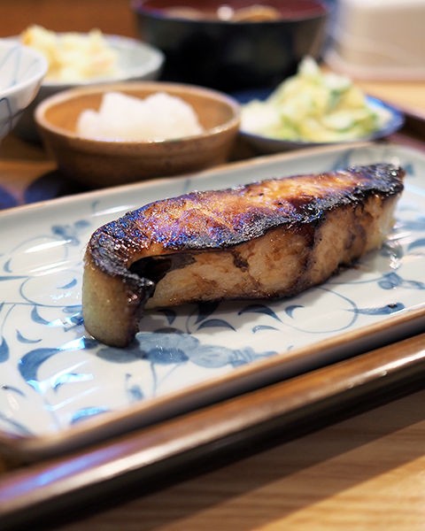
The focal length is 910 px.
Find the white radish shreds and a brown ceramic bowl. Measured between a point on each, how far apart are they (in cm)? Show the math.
White radish shreds: at (139, 119), depth: about 43.5 cm
Brown ceramic bowl: at (136, 152), depth: about 40.6 cm
Difference across the image: about 2.0 cm
Depth difference = 43.5 - 40.6 = 2.9 cm
Straight-line distance = sqrt(difference across the image^2 + depth difference^2) = sqrt(2.0^2 + 2.9^2) = 3.5 cm
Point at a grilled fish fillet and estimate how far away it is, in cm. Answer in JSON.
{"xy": [234, 243], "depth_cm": 33.0}
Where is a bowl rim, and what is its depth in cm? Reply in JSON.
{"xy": [137, 86], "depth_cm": 47.0}
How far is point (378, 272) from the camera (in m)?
0.36
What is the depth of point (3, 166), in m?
0.45
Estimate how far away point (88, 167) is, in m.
0.41
